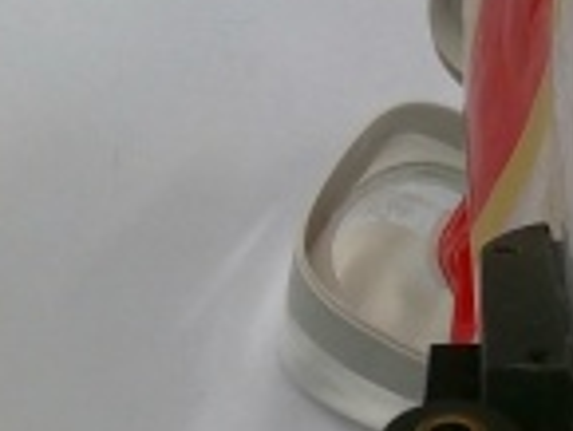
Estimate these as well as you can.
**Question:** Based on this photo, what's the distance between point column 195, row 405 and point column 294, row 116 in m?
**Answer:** 0.124

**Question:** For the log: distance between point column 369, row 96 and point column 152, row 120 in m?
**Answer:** 0.088

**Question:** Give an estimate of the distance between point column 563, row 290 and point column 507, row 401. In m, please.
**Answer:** 0.019

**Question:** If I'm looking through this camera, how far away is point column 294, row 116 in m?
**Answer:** 0.366

